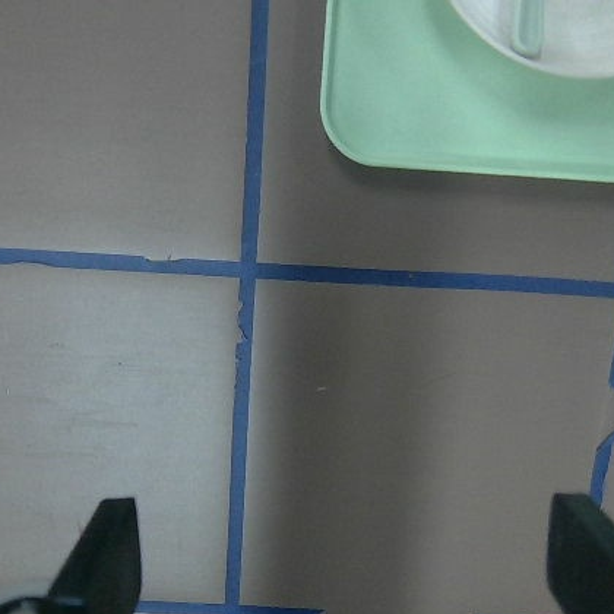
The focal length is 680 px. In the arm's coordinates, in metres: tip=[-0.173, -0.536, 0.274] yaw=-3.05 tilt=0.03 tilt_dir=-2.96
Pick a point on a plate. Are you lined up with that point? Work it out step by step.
Plate: at (594, 37)
Going straight down, the gripper lands at: (309, 321)
Error right in the image ~ 0.164 m
Error up in the image ~ 0.162 m
Image right, in the arm's axes = (cos(yaw), sin(yaw)) = (cos(-3.05), sin(-3.05)) = (-0.996, -0.091)
Image up, in the arm's axes = (-sin(yaw), cos(yaw)) = (0.091, -0.996)
Move = error right * image right + error up * image up = 0.164 * (-0.996, -0.091) + 0.162 * (0.091, -0.996) = (-0.149, -0.176) m
Target = tip + move = (-0.173, -0.536) + (-0.149, -0.176) = (-0.322, -0.712) m
Distance to move = sqrt((-0.149)**2 + (-0.176)**2) = 0.231 m
Lined up (within 0.02 m)? 0.231 >= 0.02, so no
